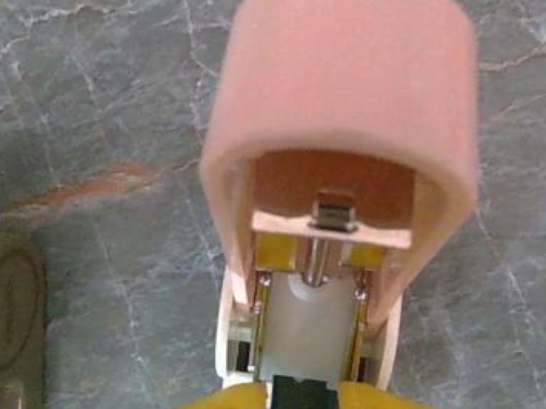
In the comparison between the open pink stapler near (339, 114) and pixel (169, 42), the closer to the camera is the open pink stapler near (339, 114).
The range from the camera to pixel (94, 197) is 4.5 inches.
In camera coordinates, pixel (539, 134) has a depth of 4.2 inches.
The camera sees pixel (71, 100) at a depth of 4.4 inches.
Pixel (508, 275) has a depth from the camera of 4.4 inches.
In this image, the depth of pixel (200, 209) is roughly 4.5 inches.
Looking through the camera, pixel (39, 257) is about 4.5 inches away.
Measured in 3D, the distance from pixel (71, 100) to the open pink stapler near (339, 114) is 3.3 inches.
